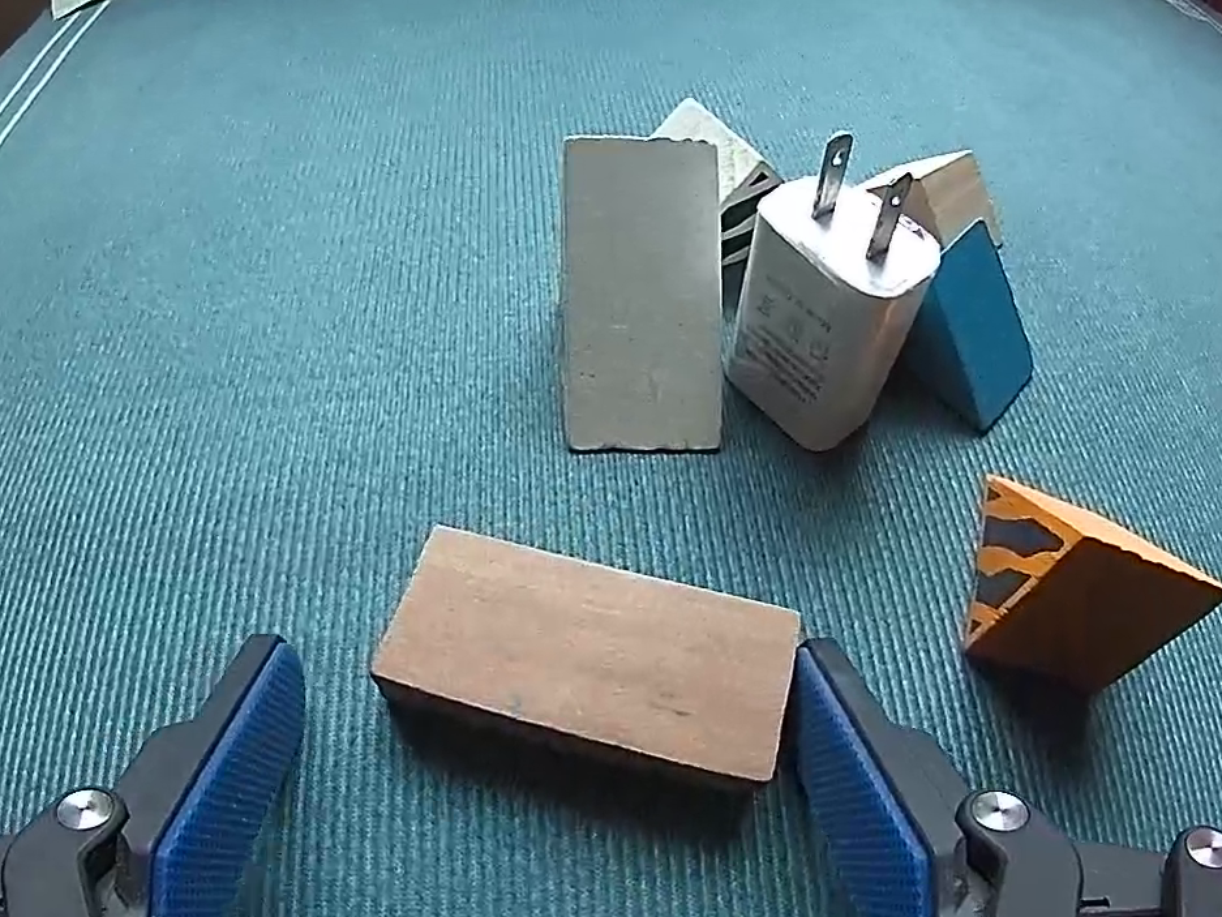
The length of the brown wooden block at x=627, y=664 is about 5.8 cm.
